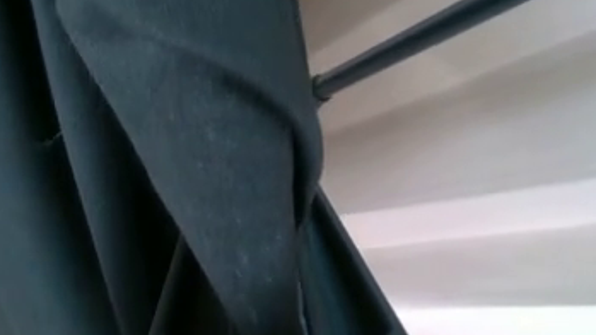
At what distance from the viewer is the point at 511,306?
2.272 ft

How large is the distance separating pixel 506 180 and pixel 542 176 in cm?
3.9

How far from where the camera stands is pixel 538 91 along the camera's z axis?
1.906 ft

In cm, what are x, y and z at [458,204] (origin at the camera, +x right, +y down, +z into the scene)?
(18.7, 4.5, 69.2)

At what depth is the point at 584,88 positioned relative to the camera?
0.546 m

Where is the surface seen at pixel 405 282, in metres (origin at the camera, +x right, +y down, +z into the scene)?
(0.151, 0.167, 0.816)

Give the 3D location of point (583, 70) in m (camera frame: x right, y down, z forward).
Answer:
(0.253, -0.086, 0.544)

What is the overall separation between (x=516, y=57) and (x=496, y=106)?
5.5cm

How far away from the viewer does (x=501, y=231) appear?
67.1 centimetres

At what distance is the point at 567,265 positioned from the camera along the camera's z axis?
0.626m

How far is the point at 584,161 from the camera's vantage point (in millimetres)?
567

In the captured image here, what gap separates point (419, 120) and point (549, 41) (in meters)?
0.180

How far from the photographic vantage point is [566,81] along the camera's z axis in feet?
1.833

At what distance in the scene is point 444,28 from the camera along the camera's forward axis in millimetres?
354

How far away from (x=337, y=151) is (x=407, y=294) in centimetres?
23.2

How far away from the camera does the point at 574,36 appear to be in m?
0.545
